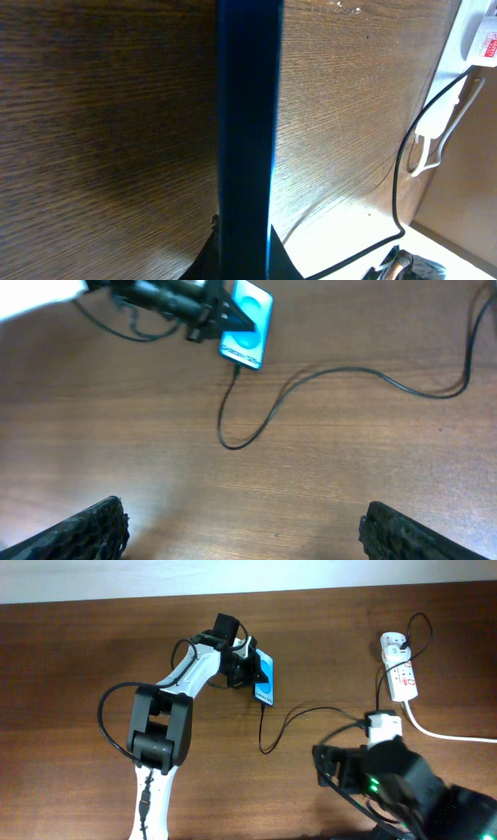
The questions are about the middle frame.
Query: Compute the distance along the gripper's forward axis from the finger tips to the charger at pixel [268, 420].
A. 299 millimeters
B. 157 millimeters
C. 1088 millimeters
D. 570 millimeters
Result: A. 299 millimeters
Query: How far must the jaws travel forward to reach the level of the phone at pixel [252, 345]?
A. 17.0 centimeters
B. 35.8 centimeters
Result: B. 35.8 centimeters
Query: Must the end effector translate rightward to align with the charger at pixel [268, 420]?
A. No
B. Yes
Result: B. Yes
